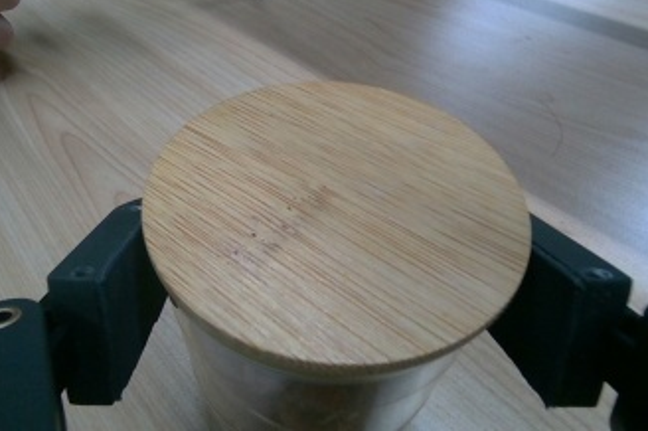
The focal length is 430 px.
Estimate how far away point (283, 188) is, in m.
0.080
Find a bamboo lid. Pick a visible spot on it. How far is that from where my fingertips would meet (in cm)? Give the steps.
Where the fingertips would meet: pixel (312, 219), depth: about 11.2 cm
Bamboo lid: pixel (334, 218), depth: about 7.5 cm
Ahead = object depth - fingertip depth = 7.5 - 11.2 = -3.7 cm
Right of the fingertips: about 0.1 cm
Down from the fingertips: about -0.2 cm
Straight-line distance = sqrt(ahead^2 + right^2 + down^2) = sqrt((-3.7)^2 + 0.1^2 + (-0.2)^2) = 3.7 cm
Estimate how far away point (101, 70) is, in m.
0.304
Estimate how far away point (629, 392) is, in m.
0.065
